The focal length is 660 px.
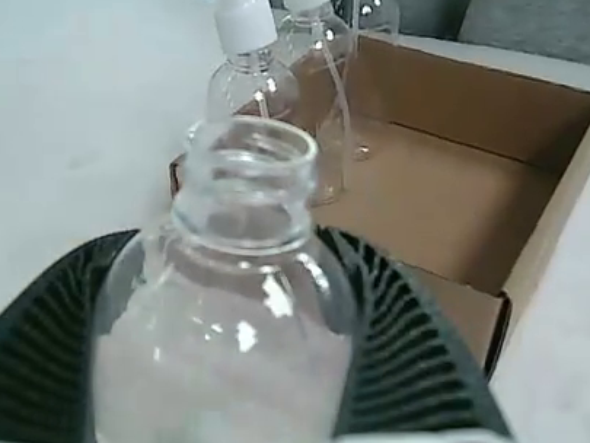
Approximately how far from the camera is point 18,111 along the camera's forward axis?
17.06 inches

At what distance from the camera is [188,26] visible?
1.736 ft

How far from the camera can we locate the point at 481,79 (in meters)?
0.36

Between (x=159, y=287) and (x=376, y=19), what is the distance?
0.26 m

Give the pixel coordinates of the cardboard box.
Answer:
(549, 194)

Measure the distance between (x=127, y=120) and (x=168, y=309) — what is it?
1.076ft

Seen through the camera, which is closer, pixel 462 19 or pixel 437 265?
pixel 437 265

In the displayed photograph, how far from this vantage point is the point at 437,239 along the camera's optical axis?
0.33 meters

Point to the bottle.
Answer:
[220,322]

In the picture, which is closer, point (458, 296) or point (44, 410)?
point (44, 410)

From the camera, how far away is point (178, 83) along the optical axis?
0.46m

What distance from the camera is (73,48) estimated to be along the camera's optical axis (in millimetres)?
504

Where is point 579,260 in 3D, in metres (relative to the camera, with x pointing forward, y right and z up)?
(0.316, 0.130, -0.017)

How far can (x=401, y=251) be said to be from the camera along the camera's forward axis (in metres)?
0.32

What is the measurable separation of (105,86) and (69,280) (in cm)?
37.7

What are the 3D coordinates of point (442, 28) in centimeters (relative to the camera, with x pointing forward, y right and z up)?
(50.9, 11.3, 14.9)

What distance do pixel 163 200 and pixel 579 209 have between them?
21.5 centimetres

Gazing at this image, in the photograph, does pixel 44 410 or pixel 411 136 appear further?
pixel 411 136

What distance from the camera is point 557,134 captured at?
353mm
